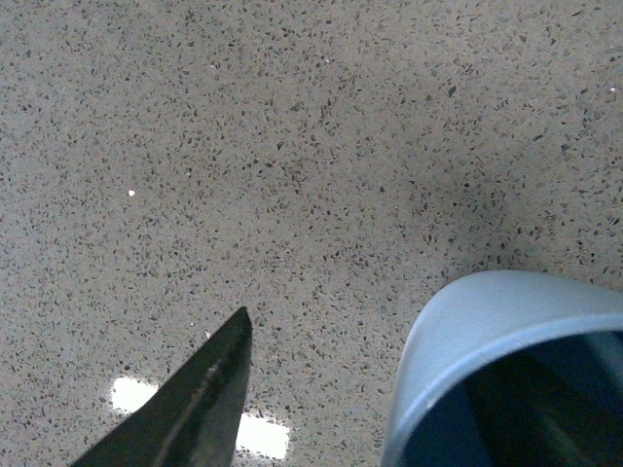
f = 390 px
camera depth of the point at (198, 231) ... 19.1 cm
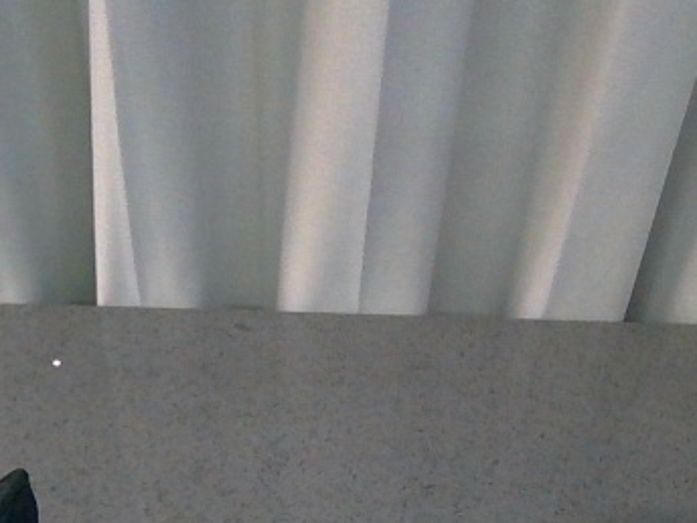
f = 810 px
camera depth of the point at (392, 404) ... 55.1 cm
